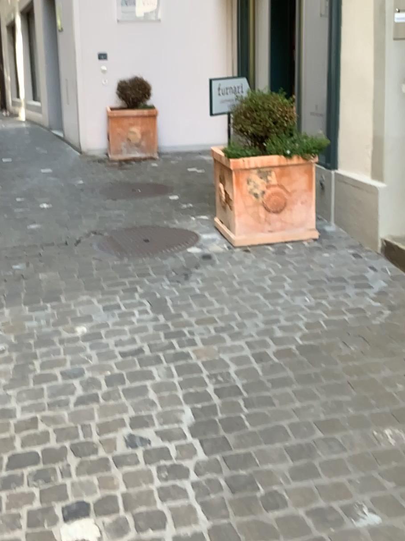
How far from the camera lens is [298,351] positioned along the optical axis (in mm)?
3105

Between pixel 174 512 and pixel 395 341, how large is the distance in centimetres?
141

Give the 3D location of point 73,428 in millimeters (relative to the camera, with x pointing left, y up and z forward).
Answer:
(457, -561, 2591)

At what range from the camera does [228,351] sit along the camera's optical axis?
10.3 feet

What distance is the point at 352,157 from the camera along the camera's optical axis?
4.57m

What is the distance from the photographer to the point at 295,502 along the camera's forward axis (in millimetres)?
2209

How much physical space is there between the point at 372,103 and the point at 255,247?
1.11 m

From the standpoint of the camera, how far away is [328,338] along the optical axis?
3.22 meters

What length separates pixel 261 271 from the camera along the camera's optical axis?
4.10m

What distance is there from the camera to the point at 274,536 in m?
2.08

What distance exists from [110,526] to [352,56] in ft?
10.9

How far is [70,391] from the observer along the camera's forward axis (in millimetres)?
2839

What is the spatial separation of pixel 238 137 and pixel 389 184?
3.29 feet

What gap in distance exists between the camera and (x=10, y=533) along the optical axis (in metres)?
2.11

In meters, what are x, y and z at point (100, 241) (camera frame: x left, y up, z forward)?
(0.68, 0.20, 4.78)

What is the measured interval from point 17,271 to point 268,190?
5.21 ft

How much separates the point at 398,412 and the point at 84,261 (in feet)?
7.60

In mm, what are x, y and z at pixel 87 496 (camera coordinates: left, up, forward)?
(353, -688, 2250)
